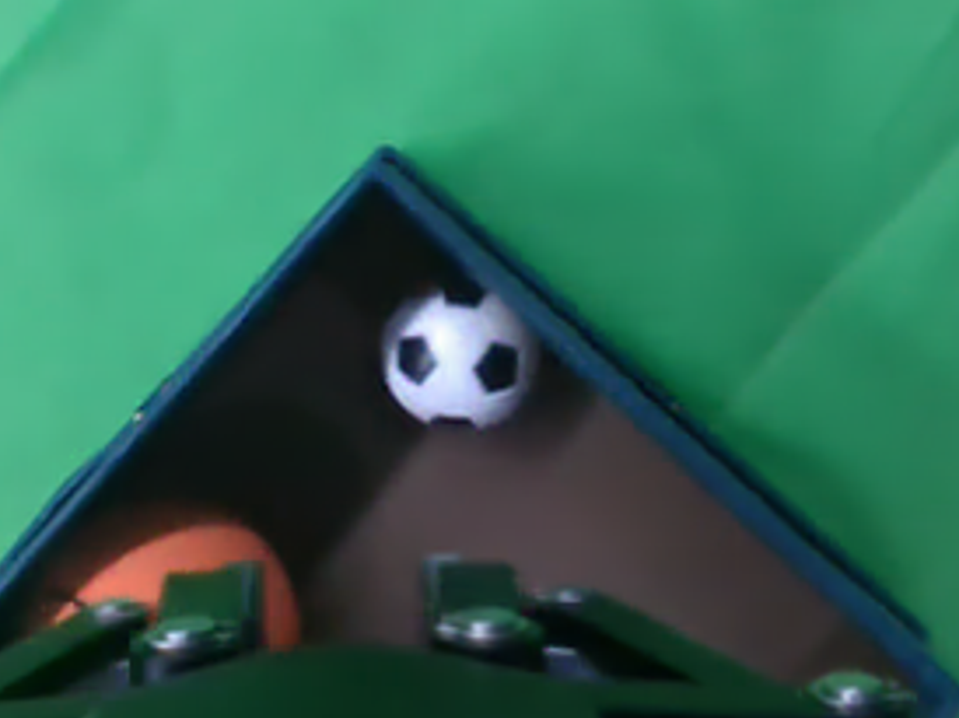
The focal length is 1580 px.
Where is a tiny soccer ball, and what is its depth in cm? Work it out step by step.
Position in the image: (460, 341)
Edges: (383, 360), (537, 360)
Apparent size = 537 − 383 = 154 px
True size ≈ 3.3 cm
Distance = focal length × true size / apparent size = 1580 × 3.3 / 154 = 33.9 cm
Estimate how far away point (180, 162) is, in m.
0.378
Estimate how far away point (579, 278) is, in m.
0.370
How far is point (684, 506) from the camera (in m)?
0.362
